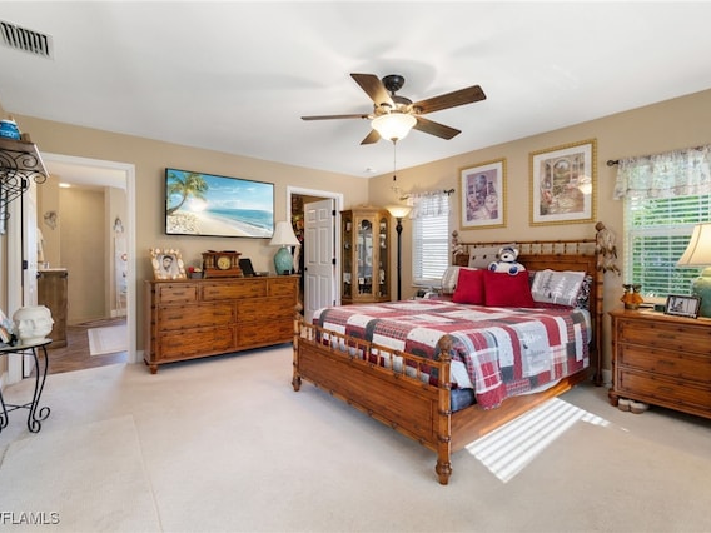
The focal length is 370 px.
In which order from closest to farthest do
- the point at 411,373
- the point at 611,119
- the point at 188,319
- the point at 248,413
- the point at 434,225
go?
the point at 411,373
the point at 248,413
the point at 611,119
the point at 188,319
the point at 434,225

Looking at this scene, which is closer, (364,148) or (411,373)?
(411,373)

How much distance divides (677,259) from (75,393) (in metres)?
5.56

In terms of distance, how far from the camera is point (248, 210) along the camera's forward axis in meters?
5.14

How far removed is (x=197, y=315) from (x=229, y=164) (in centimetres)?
208

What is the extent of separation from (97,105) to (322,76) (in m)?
2.25

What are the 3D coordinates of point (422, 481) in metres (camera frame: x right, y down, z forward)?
(0.38, 1.21, 2.05)

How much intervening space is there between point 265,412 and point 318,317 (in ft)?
2.93

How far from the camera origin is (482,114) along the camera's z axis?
3525 mm

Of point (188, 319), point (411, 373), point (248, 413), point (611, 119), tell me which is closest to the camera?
point (411, 373)

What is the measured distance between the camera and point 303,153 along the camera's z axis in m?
4.97

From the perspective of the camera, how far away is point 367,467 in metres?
2.20

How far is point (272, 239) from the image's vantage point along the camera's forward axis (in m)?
5.27

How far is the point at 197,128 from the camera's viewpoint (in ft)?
13.4

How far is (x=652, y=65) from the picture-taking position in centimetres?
259

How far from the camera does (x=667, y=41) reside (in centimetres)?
229

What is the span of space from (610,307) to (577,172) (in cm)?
144

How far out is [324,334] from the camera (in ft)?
10.6

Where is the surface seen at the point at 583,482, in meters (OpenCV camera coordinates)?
(1.28, 1.21, 1.99)

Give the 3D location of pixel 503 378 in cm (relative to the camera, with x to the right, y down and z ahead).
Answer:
(99, 75, 241)

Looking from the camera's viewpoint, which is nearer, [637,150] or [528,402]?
[528,402]

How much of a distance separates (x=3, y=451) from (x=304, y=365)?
204 centimetres

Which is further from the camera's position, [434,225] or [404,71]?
[434,225]
